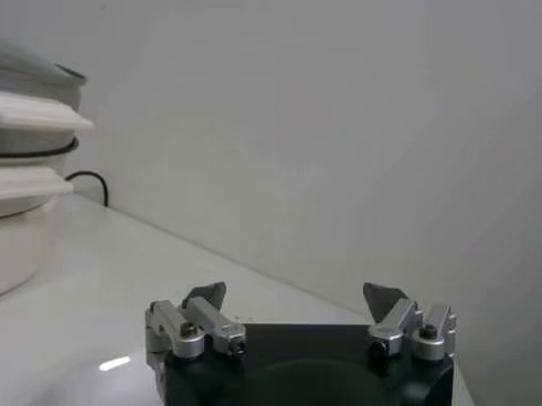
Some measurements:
If I'm looking through this camera, how far away is the surface at x=117, y=354? I need it in centimetres. Answer in JSON.
Answer:
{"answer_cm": 33.1}
Depth reading at the surface at x=349, y=213? I need it in centimetres. Answer in JSON.
Answer:
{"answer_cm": 55.3}
Depth of the surface at x=357, y=196 from the viewer? I need it in centimetres. Answer in JSON.
Answer:
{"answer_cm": 54.6}
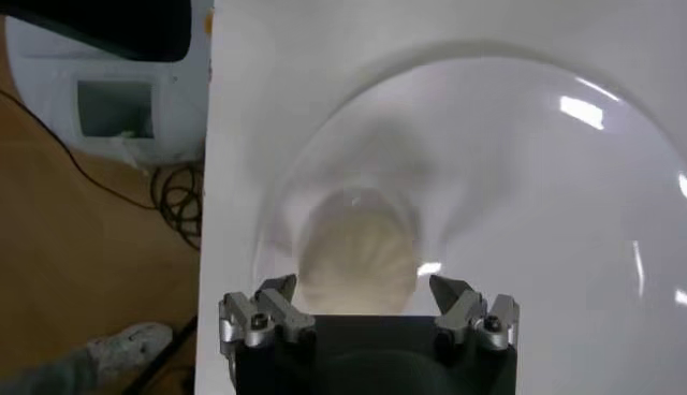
If I'm looking through this camera, how far away is the surface at x=602, y=372? I need it in centimetres. Answer in JSON.
Answer:
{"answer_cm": 26.2}
Depth reading at the surface at x=539, y=242? I need it in centimetres. Answer in JSON.
Answer:
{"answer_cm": 26.2}
Depth of the surface at x=125, y=273 from the viewer? I need it in centimetres. Answer in JSON.
Answer:
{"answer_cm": 103.3}
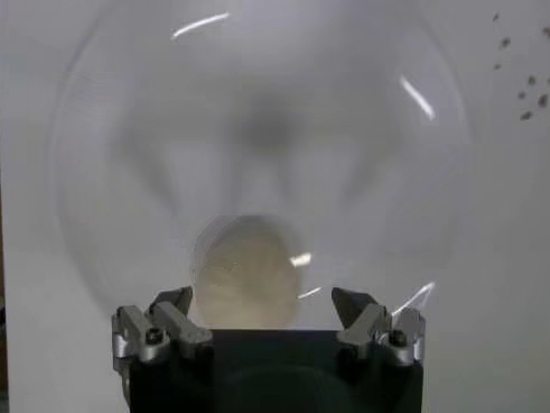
If I'm looking through this camera, how far away is the surface at x=310, y=367? I need it in centimetres. Answer in JSON.
Answer:
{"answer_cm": 14.5}
Depth reading at the surface at x=375, y=36? I need it in centimetres. Answer in JSON.
Answer:
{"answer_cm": 28.9}
Depth of the surface at x=207, y=286 from the viewer? I need it in centimetres. Answer in JSON.
Answer:
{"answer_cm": 26.9}
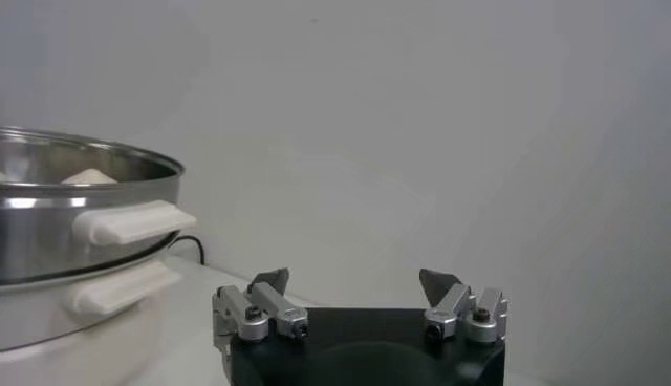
If I'm looking through this camera, how far away is the surface at x=171, y=52? I need it in centimetres. Answer in JSON.
Answer:
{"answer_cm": 64.5}
Depth reading at the surface at x=185, y=92? I need it in centimetres. Answer in JSON.
Answer:
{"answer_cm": 64.7}
Depth of the surface at x=528, y=165 from the viewer? I need it in centimetres. Answer in JSON.
Answer:
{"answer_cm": 49.5}
